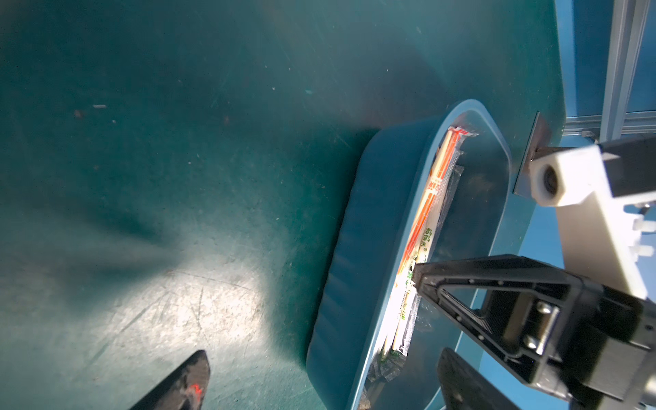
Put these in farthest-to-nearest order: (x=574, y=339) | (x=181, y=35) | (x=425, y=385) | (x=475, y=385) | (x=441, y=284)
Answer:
(x=425, y=385), (x=441, y=284), (x=574, y=339), (x=181, y=35), (x=475, y=385)

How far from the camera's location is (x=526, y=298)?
0.141 meters

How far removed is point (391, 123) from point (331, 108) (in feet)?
0.209

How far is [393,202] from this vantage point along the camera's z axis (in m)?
0.139

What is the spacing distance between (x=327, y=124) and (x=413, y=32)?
0.108 metres

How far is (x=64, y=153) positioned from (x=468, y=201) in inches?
11.58

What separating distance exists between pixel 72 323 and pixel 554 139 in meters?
0.802

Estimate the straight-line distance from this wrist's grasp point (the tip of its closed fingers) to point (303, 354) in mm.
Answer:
118

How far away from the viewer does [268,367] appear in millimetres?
174

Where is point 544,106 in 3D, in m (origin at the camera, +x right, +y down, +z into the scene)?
(0.409, -0.185, 0.426)

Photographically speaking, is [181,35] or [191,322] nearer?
[181,35]

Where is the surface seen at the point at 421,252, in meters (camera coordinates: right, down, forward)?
(0.098, 0.038, 0.232)

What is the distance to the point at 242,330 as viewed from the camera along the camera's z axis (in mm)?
153

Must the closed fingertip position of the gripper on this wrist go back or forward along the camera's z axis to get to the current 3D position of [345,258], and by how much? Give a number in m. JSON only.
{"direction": "forward", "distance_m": 0.070}

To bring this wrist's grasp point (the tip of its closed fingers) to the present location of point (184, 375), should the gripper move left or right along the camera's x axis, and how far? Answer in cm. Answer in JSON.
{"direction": "left", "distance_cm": 4.6}

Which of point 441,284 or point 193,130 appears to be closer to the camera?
point 193,130

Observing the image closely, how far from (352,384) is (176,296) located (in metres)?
0.111

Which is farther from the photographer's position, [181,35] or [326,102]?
[326,102]

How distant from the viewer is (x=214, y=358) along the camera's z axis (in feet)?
0.475

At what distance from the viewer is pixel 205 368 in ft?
0.288

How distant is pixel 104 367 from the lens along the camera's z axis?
0.110m

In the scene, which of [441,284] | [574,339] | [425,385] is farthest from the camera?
[425,385]

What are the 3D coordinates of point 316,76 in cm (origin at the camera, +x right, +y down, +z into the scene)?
(-0.5, -7.8, 14.0)

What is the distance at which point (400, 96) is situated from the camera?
0.189 meters

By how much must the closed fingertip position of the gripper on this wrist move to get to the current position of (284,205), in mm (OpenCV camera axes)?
(-26, -54, 53)

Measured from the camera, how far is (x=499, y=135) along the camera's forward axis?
0.592 feet

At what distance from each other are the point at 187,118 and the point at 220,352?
0.429 ft
